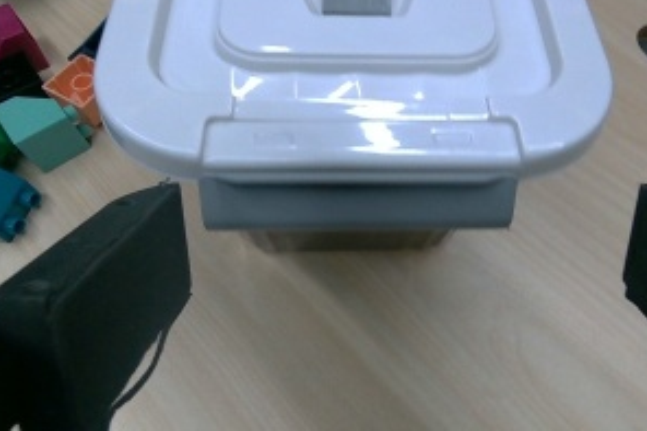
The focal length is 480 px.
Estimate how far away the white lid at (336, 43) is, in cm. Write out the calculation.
True size ≈ 16.6 cm
Edges: (103, 43), (597, 43)
Apparent size = 597 - 103 = 494 px
Distance from the camera = focal length · true size / apparent size = 480 · 16.6 / 494 = 16.1 cm
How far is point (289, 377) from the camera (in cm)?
22.8
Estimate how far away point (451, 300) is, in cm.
25.2
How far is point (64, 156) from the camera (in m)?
0.28
